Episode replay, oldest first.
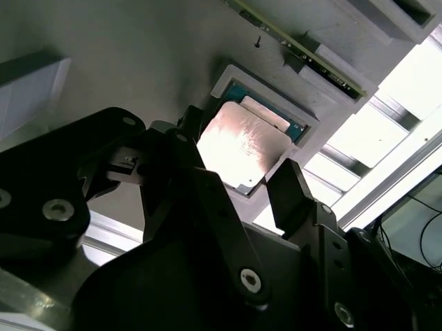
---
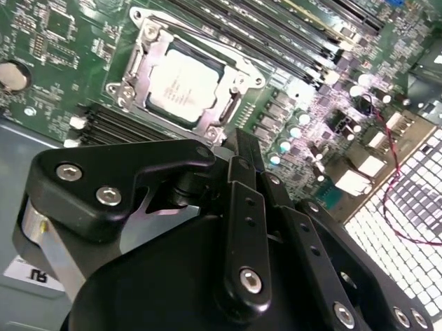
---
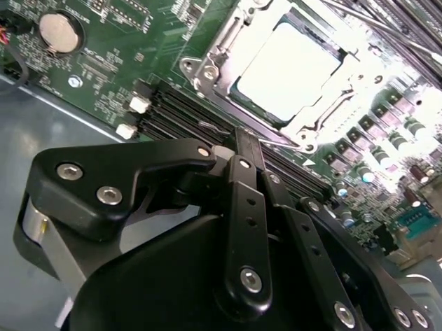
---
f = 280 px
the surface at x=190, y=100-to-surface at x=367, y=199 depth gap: 4.0 centimeters
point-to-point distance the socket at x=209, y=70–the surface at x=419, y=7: 11.1 centimeters
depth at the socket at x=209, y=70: 15.6 centimeters
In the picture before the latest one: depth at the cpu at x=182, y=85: 20.0 centimeters
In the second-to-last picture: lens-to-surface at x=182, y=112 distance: 21.1 centimeters
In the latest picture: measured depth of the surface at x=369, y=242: 23.5 centimeters
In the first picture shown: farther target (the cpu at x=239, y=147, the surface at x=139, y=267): The cpu at x=239, y=147
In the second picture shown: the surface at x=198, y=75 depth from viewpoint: 19.7 centimeters
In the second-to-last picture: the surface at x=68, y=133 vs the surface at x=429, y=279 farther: The surface at x=68, y=133
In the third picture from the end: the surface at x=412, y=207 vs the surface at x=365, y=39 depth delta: 97.0 centimeters
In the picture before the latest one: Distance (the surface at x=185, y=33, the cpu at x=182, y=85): 3.5 centimeters
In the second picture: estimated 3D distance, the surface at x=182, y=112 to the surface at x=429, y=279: 18.8 centimeters
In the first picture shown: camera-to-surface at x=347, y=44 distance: 13.2 centimeters
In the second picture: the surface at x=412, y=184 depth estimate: 18.8 centimeters
